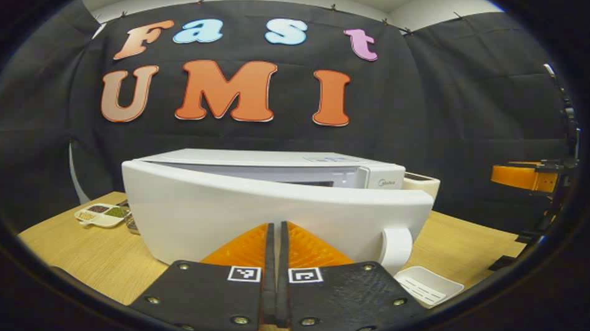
Query: Is the camera closer to the handle at <396, 249> than to the surface at <206, 195>? Return a boolean.
Result: True
Query: Length of the straight line joining the surface at <153, 113> and the handle at <396, 249>? Roughly is fine.
Result: Roughly 33 inches.
Query: What's the camera's distance to the surface at <250, 205>? Roughly is fine.
Result: Roughly 7 inches.
Query: Give the depth of the surface at <153, 113> relative to the camera. Roughly is fine.
Result: Roughly 23 inches.
